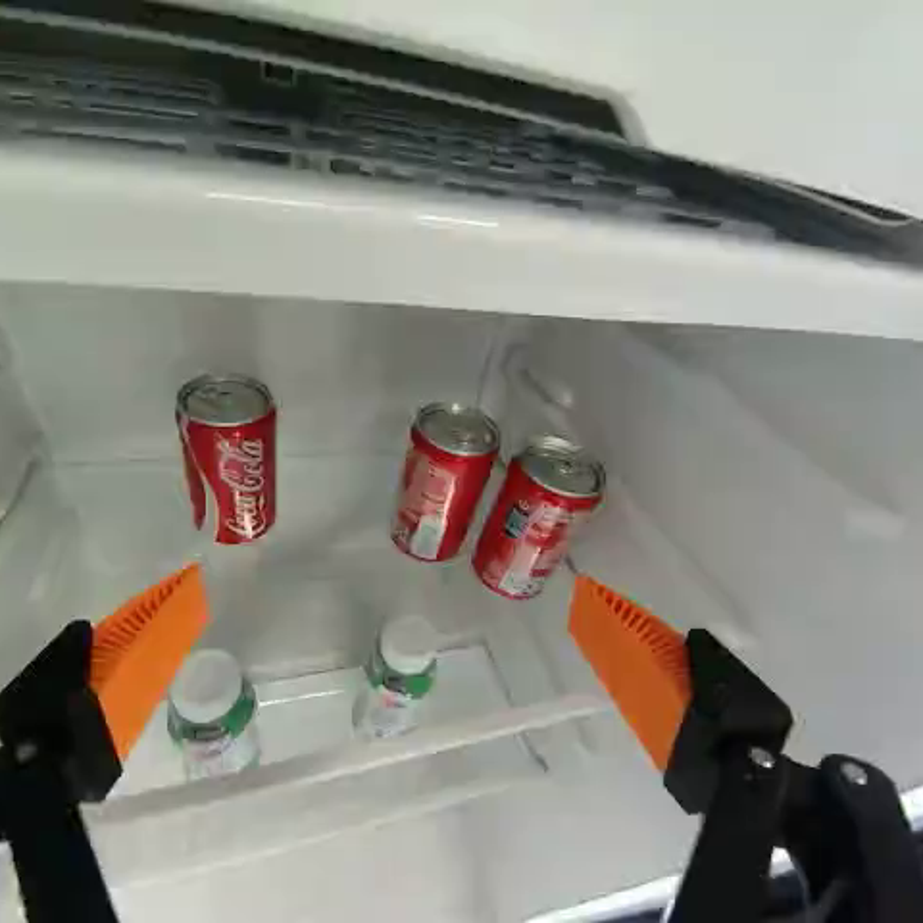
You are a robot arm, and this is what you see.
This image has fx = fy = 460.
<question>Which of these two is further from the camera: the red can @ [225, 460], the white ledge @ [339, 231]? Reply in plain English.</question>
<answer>As for the red can @ [225, 460] and the white ledge @ [339, 231], the farther away is the red can.</answer>
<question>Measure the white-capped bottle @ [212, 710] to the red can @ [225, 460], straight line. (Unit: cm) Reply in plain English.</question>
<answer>The distance separating the white-capped bottle @ [212, 710] and the red can @ [225, 460] is roughly 14.8 centimeters.</answer>
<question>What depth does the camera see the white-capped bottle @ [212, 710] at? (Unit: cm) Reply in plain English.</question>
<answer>The white-capped bottle @ [212, 710] lies at roughly 27.1 centimeters from the camera.</answer>
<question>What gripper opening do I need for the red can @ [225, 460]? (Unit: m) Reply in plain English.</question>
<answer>To fit around the red can @ [225, 460], the fingers should spread 0.054 meters.</answer>
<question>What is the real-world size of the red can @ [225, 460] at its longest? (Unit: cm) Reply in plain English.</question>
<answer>The longest visible dimension of the red can @ [225, 460] is 10.9 centimeters.</answer>
